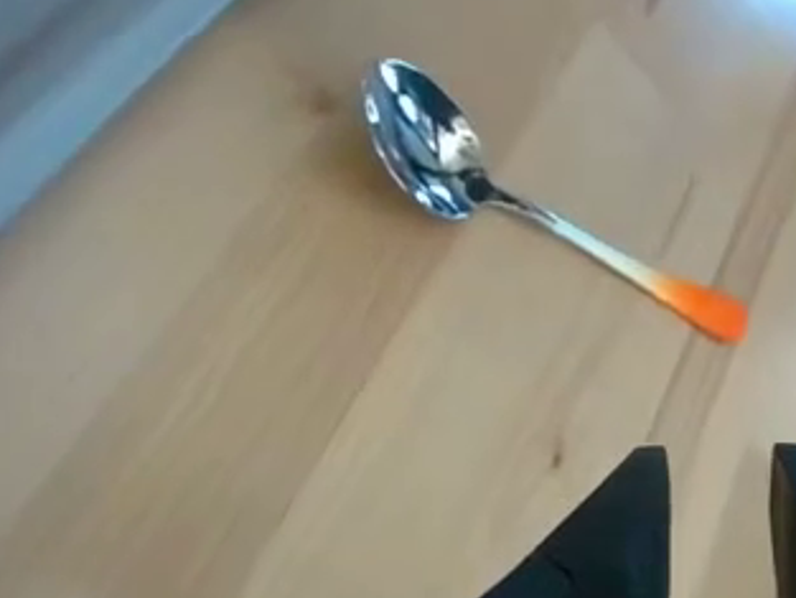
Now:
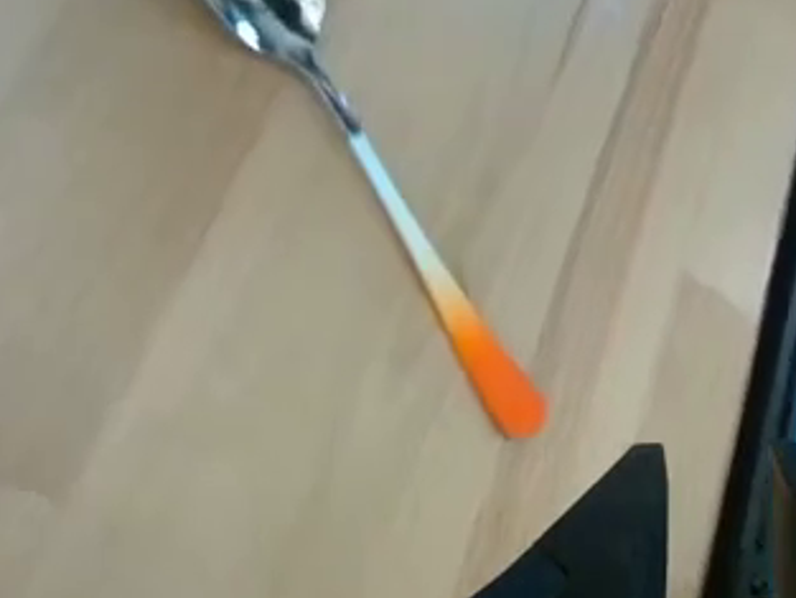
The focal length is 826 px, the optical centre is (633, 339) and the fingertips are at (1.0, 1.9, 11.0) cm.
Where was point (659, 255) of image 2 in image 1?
[730, 425]
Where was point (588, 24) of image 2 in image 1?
[694, 204]
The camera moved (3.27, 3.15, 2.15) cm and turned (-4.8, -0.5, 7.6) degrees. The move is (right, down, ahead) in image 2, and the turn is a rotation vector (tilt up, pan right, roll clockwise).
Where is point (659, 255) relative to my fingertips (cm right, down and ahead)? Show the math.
Match in image 1: (730, 425)
Lens distortion: small
Without the rotation = (730, 425) rotated by (4.8, 0.5, -7.6) degrees = (743, 342)
Shift in y = 342 − 255 = 87 px
Pixels from centre = 342 − 339 = 3 px
Depth = (focal length × move down − pixels from centre × move ahead) ÷ shift = (826 × 3.15 − 3 × 2.15) ÷ 87 = (2601.9 − 6.45) ÷ 87 = 2595.45 ÷ 87 = 29.8 cm
Right of the camera = (x − centre x) × depth ÷ focal length = (659 − 633) × 29.8 ÷ 826 = 0.9 cm
Down from the camera = (y − centre y) × depth ÷ focal length = (255 − 339) × 29.8 ÷ 826 = -3.0 cm
From the fingertips = (right, down, depth) − fingertips = (0.9, -3.0, 29.8) − (1.0, 1.9, 11.0) = (-0.1, -4.9, 18.8) cm
Is that point where the fingertips would close? no
